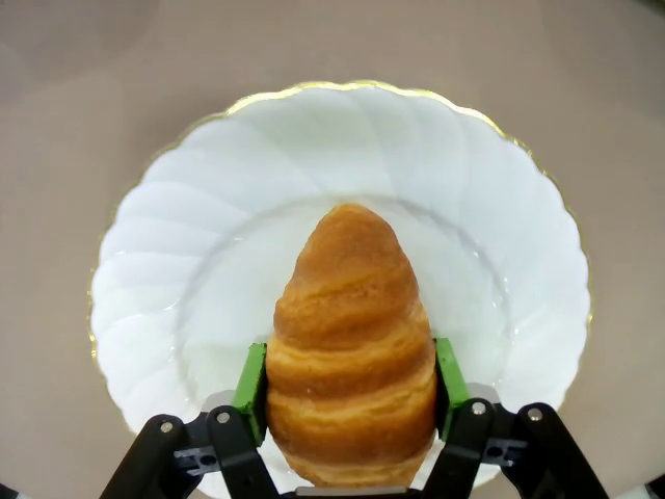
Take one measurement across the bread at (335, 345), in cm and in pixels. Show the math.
Physical size ≈ 5.8 cm
Opposite edges: (267, 345), (433, 345)
Apparent size = 433 - 267 = 166 px
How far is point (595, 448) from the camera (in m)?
0.192
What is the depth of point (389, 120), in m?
0.117
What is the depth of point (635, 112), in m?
0.126
